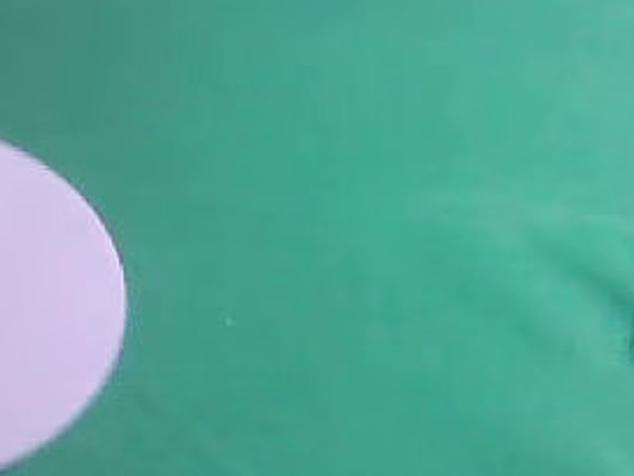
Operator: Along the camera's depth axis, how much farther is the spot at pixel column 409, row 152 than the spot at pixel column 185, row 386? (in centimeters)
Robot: 7.0 cm farther.
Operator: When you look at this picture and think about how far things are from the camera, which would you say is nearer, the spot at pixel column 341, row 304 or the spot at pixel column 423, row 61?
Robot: The spot at pixel column 341, row 304 is closer.
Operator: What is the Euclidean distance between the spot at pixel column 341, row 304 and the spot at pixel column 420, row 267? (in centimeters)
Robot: About 3.1 cm.
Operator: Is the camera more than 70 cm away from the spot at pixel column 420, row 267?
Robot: No
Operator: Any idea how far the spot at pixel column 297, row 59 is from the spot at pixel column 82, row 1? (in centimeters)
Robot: Looks like 7.8 cm.
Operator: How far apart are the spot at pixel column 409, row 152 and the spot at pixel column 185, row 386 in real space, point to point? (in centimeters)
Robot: I get 12.2 cm.
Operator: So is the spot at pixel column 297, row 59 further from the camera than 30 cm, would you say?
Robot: Yes
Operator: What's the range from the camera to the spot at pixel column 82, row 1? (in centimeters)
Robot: The camera is 42.3 cm from the spot at pixel column 82, row 1.
